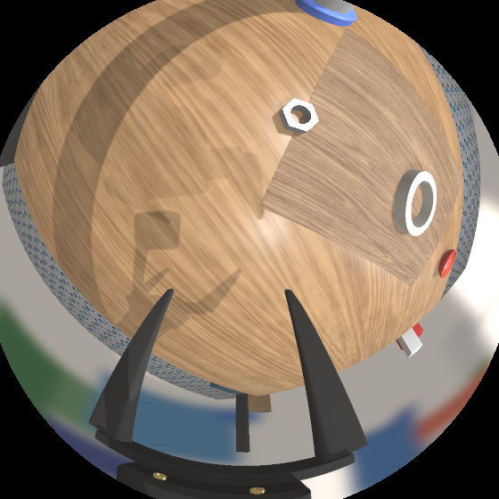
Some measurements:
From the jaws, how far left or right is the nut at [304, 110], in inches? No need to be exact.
3 in to the right

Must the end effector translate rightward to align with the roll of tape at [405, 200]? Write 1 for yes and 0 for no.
1

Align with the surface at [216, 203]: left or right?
left

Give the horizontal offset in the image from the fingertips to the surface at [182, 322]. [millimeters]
105 mm to the left

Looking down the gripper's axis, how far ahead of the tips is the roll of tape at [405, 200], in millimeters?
67 mm

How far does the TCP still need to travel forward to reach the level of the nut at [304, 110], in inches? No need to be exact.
3 in

